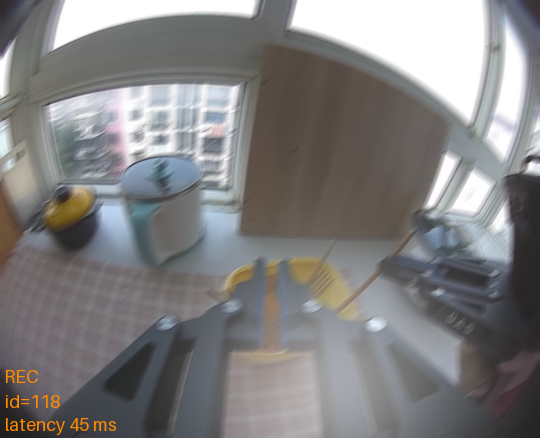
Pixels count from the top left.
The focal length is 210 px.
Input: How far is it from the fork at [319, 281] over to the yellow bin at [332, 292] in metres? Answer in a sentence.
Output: The real-world distance between the fork at [319, 281] and the yellow bin at [332, 292] is approximately 0.025 m.
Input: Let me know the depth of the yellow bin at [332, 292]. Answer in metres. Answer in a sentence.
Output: The photo places the yellow bin at [332, 292] at a depth of 0.251 m.
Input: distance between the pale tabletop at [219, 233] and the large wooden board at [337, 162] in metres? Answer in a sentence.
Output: The distance of the pale tabletop at [219, 233] from the large wooden board at [337, 162] is about 0.305 m.
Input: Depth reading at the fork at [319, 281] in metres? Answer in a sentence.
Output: The fork at [319, 281] lies at roughly 0.267 m from the camera.
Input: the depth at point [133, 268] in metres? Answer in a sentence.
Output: The z-distance from the camera to point [133, 268] is 0.330 m.
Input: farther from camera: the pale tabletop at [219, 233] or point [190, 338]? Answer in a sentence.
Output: Ranking the pale tabletop at [219, 233] and point [190, 338] by depth, the farther comes out as the pale tabletop at [219, 233].
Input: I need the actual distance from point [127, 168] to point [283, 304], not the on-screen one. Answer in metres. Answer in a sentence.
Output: Measured point to point, point [127, 168] and point [283, 304] are 0.406 m apart.
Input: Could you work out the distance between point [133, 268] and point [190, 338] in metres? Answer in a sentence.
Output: Between point [133, 268] and point [190, 338], the distance is 0.363 m.
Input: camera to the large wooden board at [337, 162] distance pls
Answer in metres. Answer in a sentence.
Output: In this image, the depth of the large wooden board at [337, 162] is roughly 0.418 m.
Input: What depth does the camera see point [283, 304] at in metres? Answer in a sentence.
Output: Point [283, 304] lies at roughly 0.082 m from the camera.
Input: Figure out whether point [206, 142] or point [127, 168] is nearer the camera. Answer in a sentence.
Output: Depth-wise, of point [127, 168] and point [206, 142], the nearer is point [127, 168].
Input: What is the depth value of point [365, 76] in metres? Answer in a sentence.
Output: Along the camera's viewing axis, point [365, 76] is 0.326 m out.
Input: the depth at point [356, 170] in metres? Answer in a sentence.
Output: Seen from the camera, point [356, 170] lies at a depth of 0.432 m.
